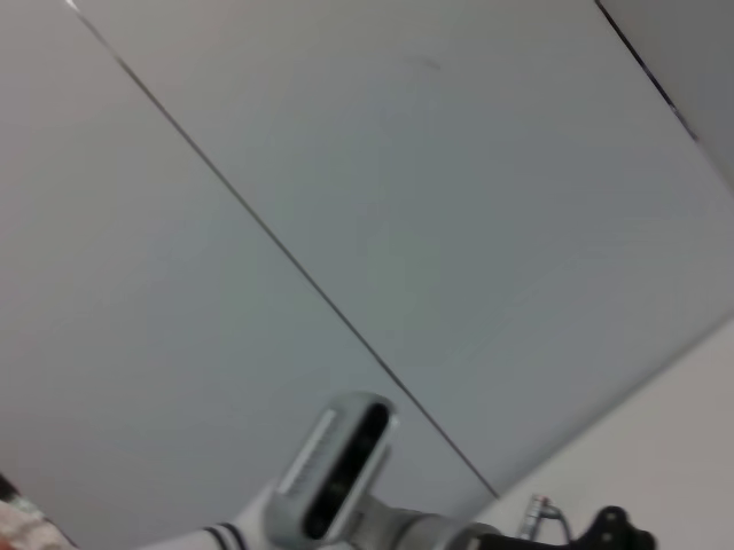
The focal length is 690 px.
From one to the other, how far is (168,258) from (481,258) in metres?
0.32

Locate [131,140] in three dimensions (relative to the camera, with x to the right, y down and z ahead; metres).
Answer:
(-0.233, -0.131, 0.669)

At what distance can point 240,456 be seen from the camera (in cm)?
73.4

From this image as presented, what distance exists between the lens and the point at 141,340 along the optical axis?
0.70m

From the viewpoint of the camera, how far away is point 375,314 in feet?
2.38

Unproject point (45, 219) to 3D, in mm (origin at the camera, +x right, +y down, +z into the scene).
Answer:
(-315, -55, 671)

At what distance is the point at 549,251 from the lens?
73.5 cm

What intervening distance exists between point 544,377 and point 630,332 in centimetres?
10.6

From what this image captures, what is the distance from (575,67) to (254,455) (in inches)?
20.44

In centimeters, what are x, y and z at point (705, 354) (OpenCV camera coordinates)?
(33.6, 7.9, 71.1)

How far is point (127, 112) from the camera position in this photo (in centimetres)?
66.5

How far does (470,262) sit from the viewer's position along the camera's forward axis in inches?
28.62

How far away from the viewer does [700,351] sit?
2.370 feet

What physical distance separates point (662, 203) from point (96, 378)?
61.1 cm

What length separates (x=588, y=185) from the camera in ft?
2.39

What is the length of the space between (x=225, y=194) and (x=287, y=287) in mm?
111

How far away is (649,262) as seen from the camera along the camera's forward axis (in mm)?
750

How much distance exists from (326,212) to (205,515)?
0.35 metres
